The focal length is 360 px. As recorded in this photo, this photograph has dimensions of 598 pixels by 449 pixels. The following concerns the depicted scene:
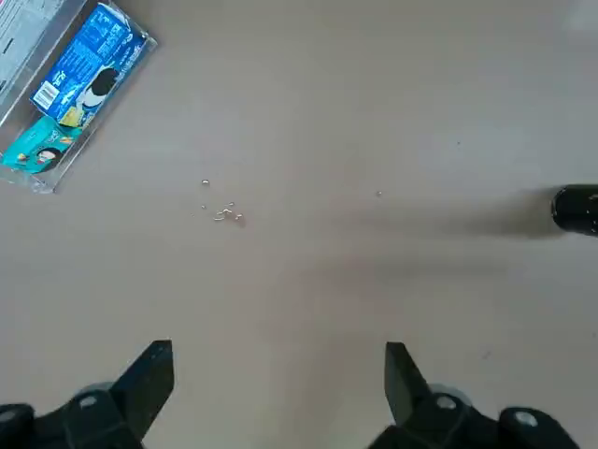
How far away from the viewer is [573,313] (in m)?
0.670

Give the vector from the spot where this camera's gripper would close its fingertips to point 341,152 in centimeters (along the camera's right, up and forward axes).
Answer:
(7.8, 18.2, 46.3)

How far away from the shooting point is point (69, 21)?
1.674 ft

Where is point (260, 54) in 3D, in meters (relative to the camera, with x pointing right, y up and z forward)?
(-0.066, 0.287, 0.592)

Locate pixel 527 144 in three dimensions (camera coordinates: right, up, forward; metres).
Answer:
(0.394, 0.148, 0.625)

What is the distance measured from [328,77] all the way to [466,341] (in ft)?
1.762

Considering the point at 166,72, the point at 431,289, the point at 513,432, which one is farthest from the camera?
the point at 431,289

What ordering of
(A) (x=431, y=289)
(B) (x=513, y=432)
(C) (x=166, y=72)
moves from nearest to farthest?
(B) (x=513, y=432) → (C) (x=166, y=72) → (A) (x=431, y=289)

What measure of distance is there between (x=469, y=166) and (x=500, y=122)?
0.295 feet

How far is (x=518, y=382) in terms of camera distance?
2.250ft

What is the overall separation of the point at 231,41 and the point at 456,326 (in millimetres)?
636

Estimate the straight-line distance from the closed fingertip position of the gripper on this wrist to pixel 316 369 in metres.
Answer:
0.559

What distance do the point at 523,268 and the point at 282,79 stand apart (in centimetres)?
54.4

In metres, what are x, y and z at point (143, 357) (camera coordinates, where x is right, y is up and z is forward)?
(-0.053, -0.044, 0.122)

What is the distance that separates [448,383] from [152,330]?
559mm

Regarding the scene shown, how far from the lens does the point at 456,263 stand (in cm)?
65.2

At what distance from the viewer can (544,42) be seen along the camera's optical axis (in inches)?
23.69

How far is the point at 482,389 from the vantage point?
68.6 centimetres

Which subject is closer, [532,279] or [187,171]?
[187,171]

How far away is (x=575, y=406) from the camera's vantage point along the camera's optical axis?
695 mm

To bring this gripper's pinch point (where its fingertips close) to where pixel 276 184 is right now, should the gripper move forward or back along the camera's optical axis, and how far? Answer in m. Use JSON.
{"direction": "forward", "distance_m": 0.467}

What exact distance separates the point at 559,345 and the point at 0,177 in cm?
102.0

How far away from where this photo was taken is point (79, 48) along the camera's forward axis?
0.519m

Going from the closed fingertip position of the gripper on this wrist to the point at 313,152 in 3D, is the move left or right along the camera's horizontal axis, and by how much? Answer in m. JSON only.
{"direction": "right", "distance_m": 0.030}

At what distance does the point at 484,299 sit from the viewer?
66.2 cm
